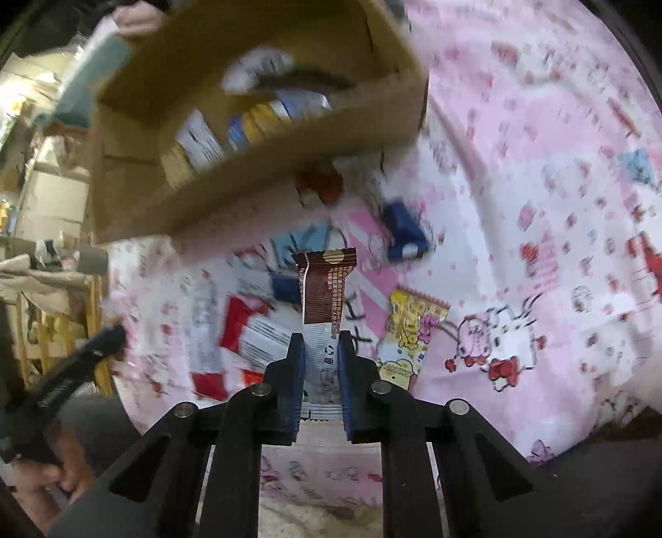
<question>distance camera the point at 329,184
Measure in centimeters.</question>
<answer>18.6 cm</answer>
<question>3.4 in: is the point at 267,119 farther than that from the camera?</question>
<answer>yes</answer>
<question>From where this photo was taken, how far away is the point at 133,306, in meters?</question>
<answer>0.268 m</answer>
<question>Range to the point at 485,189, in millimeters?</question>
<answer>134 mm</answer>
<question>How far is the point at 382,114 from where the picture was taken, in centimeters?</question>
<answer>10.9 cm</answer>
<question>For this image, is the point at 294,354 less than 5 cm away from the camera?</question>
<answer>no</answer>
